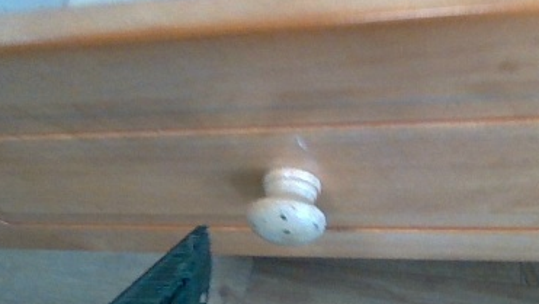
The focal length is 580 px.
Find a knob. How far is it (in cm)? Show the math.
Location: (286, 217)
Edges: (286, 168), (286, 245)
Size in pixels = 245 - 168 = 77 px
Real size ~ 2.3 cm
Distance from the camera = focal length * real size / size in pixels = 580 * 2.3 / 77 = 17.3 cm
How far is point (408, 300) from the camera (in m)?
0.49
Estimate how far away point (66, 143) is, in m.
0.18
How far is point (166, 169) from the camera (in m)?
0.19
